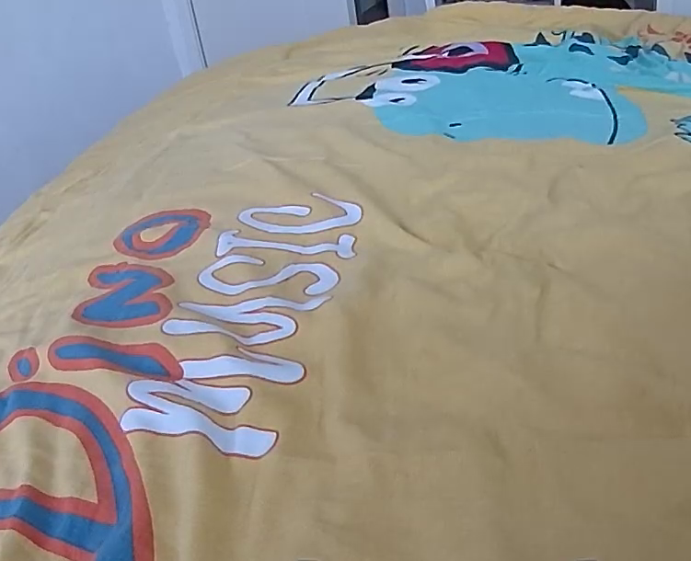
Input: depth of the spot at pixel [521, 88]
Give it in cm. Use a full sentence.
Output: Looking through the camera, the spot at pixel [521, 88] is about 70.1 centimetres away.
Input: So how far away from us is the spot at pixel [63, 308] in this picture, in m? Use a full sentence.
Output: In camera coordinates, the spot at pixel [63, 308] has a depth of 0.463 metres.
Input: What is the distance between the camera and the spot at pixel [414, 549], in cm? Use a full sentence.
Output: From where the picture was taken, the spot at pixel [414, 549] is about 21.8 centimetres away.
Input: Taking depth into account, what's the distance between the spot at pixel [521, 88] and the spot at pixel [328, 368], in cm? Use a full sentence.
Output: Measured point to point, the spot at pixel [521, 88] and the spot at pixel [328, 368] are 54.3 centimetres apart.
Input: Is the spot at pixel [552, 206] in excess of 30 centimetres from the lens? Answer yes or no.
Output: Yes.
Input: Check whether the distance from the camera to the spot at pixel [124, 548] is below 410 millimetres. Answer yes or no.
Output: Yes.
